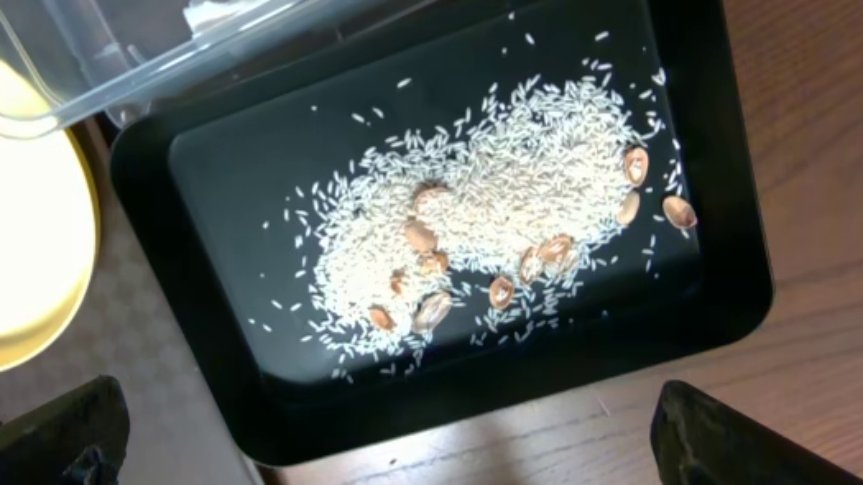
the shallow black tray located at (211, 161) forward offset from fingertips along the gripper's axis - 7.6 in
left/right shift for the shallow black tray - 3.6 in to the left
